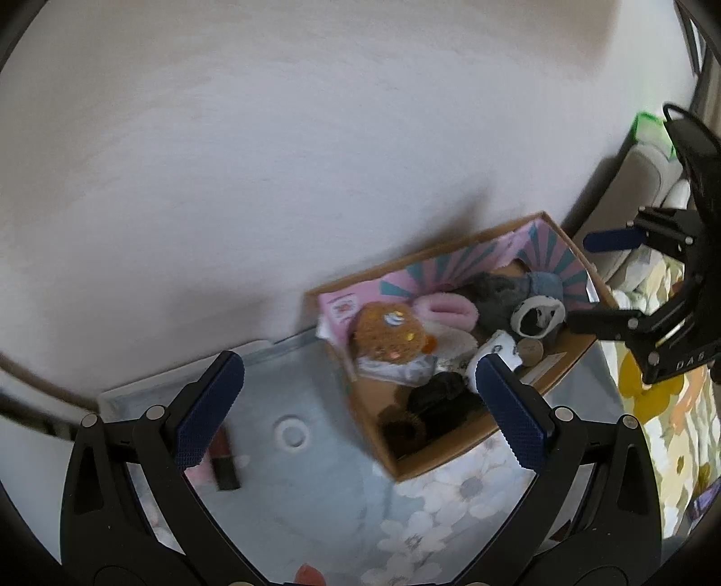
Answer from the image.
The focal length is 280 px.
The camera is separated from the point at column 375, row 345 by 28 cm.
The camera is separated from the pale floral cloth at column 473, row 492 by 24 cm.
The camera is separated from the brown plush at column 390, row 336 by 28 cm.
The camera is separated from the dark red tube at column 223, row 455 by 25 cm.
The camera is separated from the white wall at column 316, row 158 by 16 cm.
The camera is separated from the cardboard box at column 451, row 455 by 19 cm.
